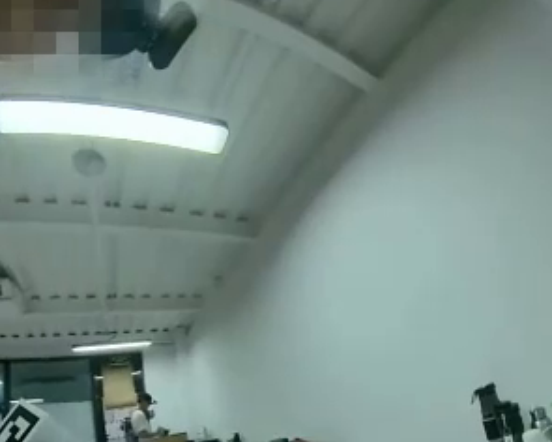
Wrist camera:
Q1. I want to know how far the spot at (x=124, y=193) is from the camera. In m, please. No need to be exact. Format: JSON
A1. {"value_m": 2.1}

Q2. The spot at (x=148, y=188) or the spot at (x=433, y=259), farther from camera? Format: JSON
A2. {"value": "spot at (x=148, y=188)"}

Q3. How far is the spot at (x=450, y=233) to the spot at (x=418, y=66)? In m, please. No need to be exact. Format: JSON
A3. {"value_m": 0.9}

Q4. Camera-to-spot at (x=418, y=66) range? In m, please. No need to be exact. Format: JSON
A4. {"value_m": 1.4}

Q5. If I'm looking through this camera, how far away is the spot at (x=232, y=148)? In m, please. No need to be exact. Format: JSON
A5. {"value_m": 2.1}

